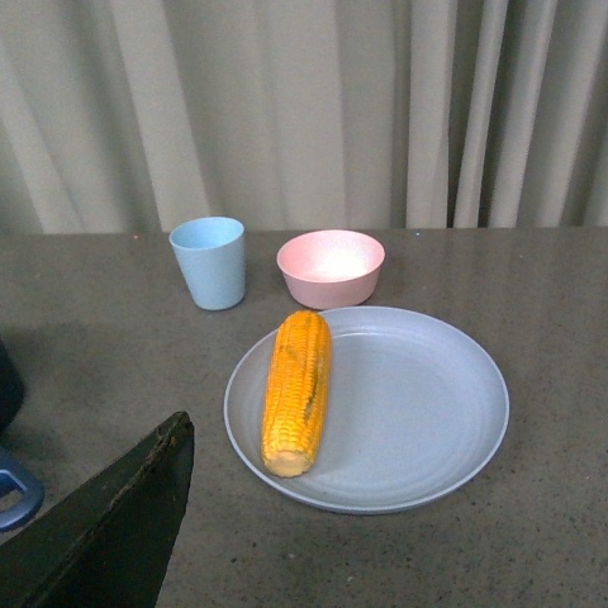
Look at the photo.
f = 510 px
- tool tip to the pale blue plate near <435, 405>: 32.6 cm
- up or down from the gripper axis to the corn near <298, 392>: Down
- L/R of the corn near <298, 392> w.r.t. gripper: Left
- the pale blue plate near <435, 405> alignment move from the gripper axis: 5.4 cm to the right, then 20.8 cm down
